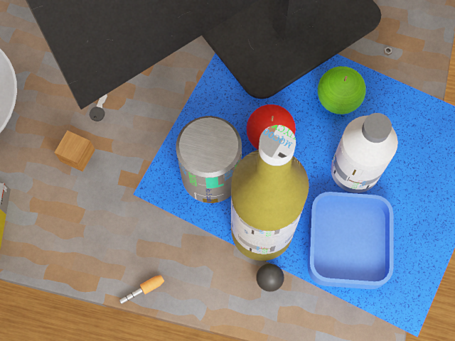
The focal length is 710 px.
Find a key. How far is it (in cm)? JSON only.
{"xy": [98, 110], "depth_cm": 91.7}
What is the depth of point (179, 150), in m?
0.78
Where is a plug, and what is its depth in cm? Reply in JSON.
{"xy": [144, 288], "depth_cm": 83.3}
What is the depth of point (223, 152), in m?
0.78
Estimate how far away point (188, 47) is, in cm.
95.0
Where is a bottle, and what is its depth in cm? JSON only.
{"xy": [268, 196], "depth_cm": 65.1}
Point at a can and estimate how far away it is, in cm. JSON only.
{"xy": [208, 158], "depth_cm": 78.1}
